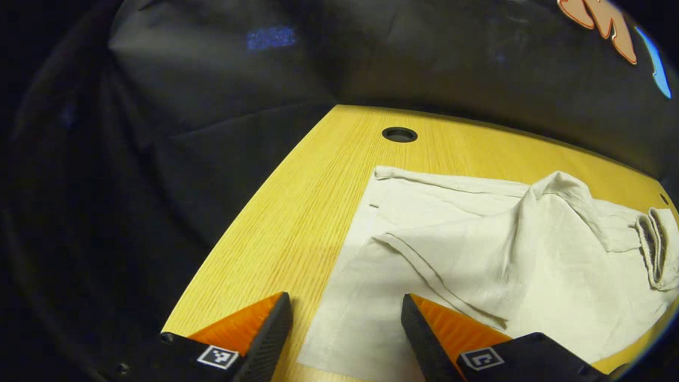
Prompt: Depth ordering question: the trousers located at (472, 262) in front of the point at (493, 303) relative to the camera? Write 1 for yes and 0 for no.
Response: 0

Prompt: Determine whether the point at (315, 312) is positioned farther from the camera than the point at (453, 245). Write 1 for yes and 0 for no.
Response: 0

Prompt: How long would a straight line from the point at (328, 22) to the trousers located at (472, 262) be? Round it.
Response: 45 cm.

